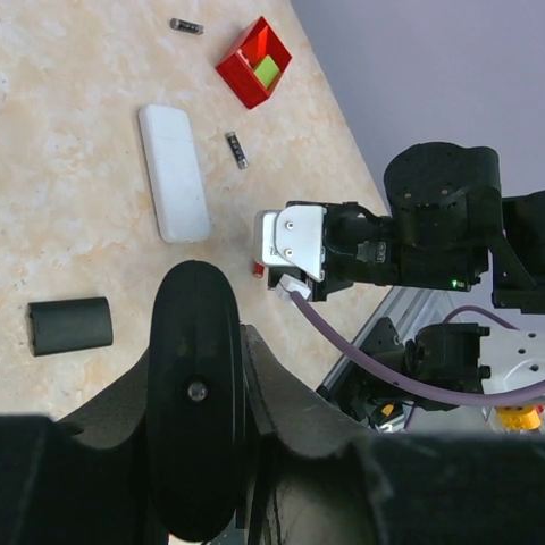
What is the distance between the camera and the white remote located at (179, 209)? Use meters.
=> 0.456 meters, roughly.
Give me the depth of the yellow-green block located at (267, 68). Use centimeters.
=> The depth is 59.1 centimeters.
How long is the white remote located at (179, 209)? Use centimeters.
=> around 13.3 centimeters
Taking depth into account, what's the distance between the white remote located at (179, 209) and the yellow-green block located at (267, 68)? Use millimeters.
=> Estimated: 251 millimeters.
